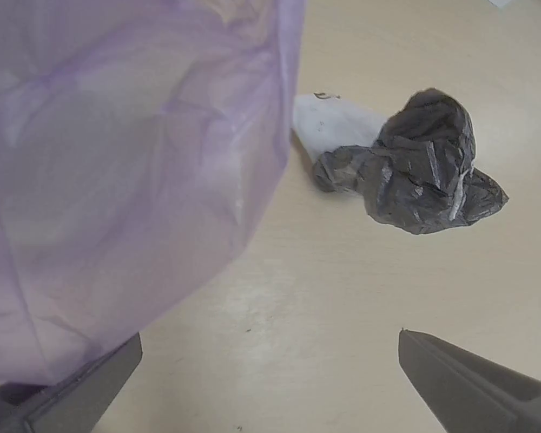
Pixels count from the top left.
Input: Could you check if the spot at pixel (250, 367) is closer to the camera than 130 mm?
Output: Nope
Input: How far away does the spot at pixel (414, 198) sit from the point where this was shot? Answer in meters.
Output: The depth is 0.171 m.
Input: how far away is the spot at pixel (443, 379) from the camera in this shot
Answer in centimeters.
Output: 6.7 cm.
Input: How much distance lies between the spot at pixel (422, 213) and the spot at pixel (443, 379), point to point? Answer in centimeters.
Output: Close to 12.3 cm.
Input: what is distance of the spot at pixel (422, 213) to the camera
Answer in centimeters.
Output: Estimated at 16.9 cm.
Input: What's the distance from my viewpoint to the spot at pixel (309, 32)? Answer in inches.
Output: The camera is 11.7 in from the spot at pixel (309, 32).
